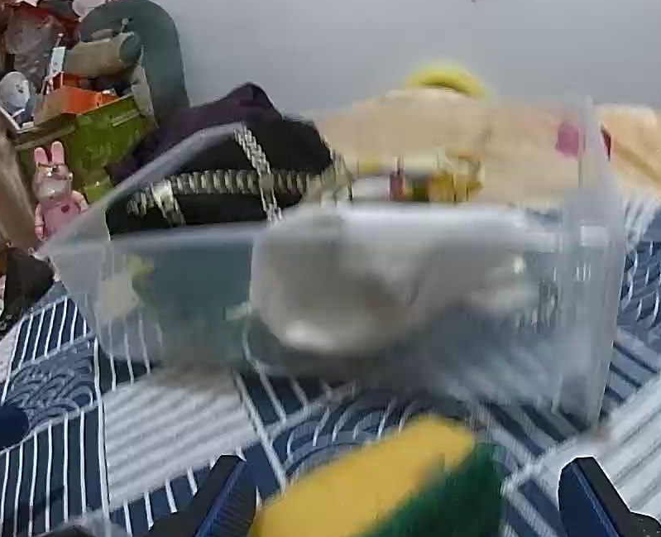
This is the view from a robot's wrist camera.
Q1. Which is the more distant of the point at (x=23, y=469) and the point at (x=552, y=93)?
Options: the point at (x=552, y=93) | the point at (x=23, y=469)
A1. the point at (x=552, y=93)

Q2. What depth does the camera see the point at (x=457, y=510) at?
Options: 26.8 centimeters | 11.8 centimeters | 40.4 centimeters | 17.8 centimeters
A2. 11.8 centimeters

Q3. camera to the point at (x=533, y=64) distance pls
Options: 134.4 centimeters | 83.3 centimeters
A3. 134.4 centimeters

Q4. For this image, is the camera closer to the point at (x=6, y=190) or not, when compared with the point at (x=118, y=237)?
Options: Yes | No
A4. No

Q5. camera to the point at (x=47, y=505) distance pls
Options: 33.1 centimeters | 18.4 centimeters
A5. 18.4 centimeters

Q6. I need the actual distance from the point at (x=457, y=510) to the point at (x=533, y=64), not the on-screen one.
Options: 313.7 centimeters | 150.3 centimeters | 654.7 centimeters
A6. 150.3 centimeters

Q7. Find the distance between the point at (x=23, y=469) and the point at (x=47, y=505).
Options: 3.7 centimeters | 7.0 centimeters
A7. 3.7 centimeters

